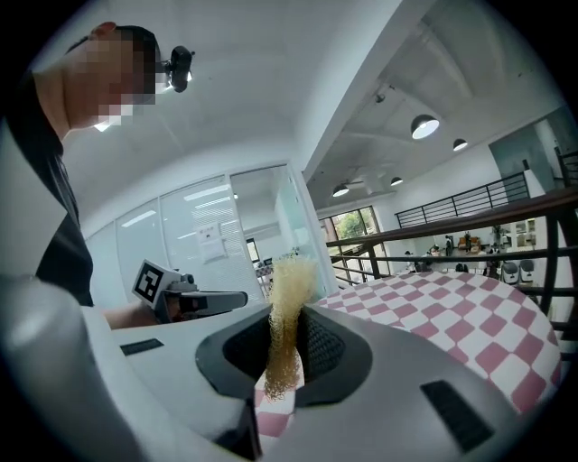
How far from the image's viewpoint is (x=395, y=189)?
4313mm

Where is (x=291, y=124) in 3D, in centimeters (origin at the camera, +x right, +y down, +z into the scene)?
(3.8, -161.9, 168.6)

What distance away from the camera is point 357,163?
3.851 metres

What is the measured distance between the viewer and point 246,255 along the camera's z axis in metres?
1.607

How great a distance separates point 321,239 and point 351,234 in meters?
3.808

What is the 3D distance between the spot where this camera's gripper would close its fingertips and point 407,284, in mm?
837

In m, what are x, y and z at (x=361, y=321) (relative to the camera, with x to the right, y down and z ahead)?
(0.042, 0.051, 0.065)

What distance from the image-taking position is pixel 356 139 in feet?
9.076

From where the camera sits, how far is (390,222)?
16.060ft

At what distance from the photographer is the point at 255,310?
0.088m

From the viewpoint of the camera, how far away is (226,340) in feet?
0.163

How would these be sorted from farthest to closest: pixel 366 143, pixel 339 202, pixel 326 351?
pixel 339 202
pixel 366 143
pixel 326 351

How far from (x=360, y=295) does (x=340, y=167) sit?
4.216m

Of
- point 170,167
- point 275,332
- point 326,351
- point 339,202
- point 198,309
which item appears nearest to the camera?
point 326,351

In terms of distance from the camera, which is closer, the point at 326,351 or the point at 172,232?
the point at 326,351

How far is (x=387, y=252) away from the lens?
485.7 centimetres

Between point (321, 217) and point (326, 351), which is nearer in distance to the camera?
point (326, 351)

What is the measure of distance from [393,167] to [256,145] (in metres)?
5.071

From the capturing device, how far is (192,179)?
1604mm

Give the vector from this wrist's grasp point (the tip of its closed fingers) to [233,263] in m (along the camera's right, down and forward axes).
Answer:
(-0.668, 0.306, 1.470)

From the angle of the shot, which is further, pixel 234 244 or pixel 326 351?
pixel 234 244

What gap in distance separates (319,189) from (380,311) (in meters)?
4.236

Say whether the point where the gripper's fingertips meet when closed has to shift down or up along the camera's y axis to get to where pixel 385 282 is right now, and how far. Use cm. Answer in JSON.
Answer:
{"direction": "down", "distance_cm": 25.2}

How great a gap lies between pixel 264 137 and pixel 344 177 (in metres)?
3.172

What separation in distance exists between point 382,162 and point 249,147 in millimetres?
4576

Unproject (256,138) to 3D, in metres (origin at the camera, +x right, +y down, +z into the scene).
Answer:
(-0.486, -1.423, 1.758)

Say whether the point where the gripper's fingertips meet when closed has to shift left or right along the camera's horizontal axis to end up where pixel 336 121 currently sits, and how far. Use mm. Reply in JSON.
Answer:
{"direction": "right", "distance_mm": 443}
